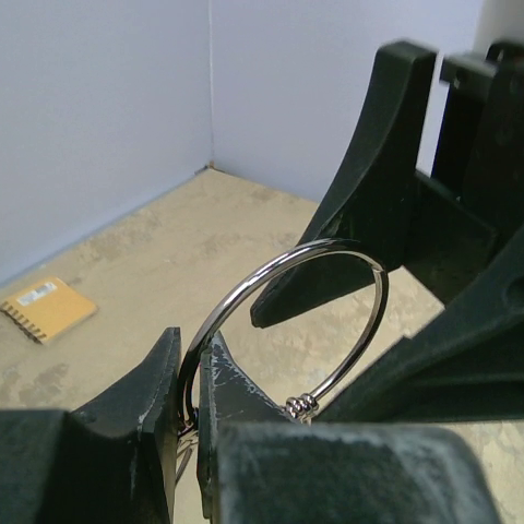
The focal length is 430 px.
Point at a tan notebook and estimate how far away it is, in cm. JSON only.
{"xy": [45, 308], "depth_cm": 54.1}
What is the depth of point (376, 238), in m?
0.18
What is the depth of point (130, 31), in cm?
64.9
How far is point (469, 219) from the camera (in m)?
0.15
